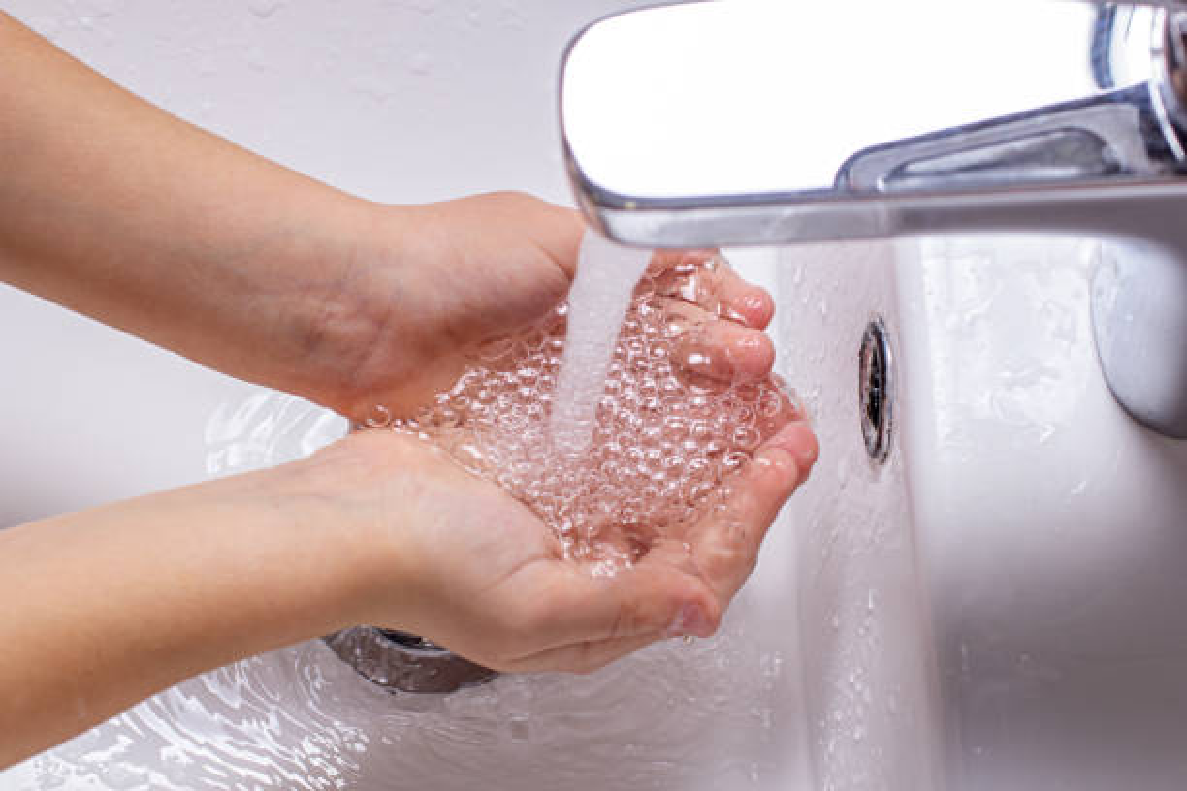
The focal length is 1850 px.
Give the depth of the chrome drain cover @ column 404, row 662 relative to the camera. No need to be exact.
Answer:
67cm.
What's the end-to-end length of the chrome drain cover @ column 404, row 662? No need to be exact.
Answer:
6cm.
